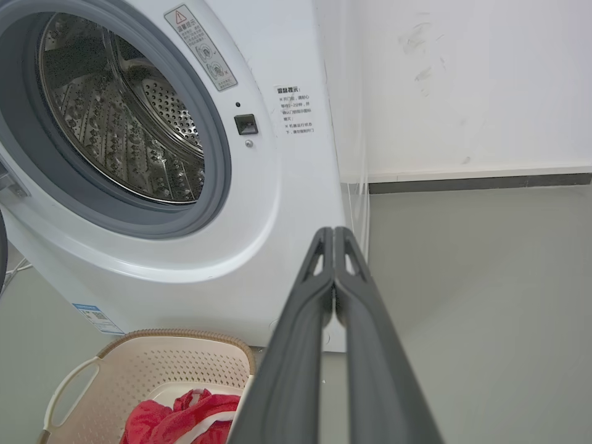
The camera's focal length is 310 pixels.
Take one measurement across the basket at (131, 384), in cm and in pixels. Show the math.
Physical size ≈ 30.2 cm
Opposite edges: (43, 420), (241, 341)
Apparent size = √((241 − 43)² + (420 − 341)²) = 213 px
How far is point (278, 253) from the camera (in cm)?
43.5
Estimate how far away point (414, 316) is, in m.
0.661
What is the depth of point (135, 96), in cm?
76.2
